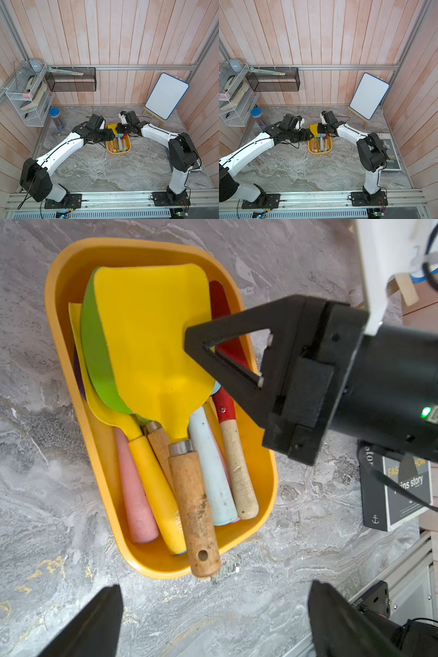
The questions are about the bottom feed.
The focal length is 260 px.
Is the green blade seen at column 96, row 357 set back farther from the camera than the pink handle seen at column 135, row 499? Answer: no
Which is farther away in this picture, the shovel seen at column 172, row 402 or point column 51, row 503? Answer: point column 51, row 503
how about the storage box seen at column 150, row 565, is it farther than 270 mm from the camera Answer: no
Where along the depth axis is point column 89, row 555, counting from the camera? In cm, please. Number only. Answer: 23.0
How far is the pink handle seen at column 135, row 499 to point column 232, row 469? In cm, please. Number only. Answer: 9.0
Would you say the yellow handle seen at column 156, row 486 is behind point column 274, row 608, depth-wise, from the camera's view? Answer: no
